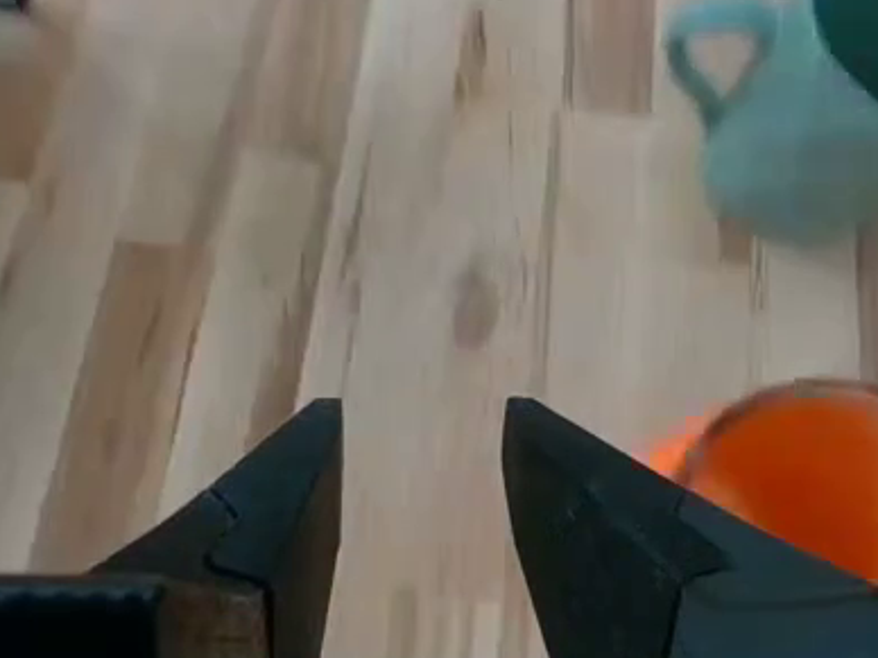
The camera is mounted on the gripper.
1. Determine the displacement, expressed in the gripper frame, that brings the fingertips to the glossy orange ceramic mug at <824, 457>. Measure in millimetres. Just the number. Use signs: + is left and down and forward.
-118, 54, 80
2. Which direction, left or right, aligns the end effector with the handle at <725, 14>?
right
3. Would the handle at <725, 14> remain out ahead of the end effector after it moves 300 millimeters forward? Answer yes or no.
No
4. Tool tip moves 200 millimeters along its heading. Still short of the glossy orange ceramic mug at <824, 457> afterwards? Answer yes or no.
No
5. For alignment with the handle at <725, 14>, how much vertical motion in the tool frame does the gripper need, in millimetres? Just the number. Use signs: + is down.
-64
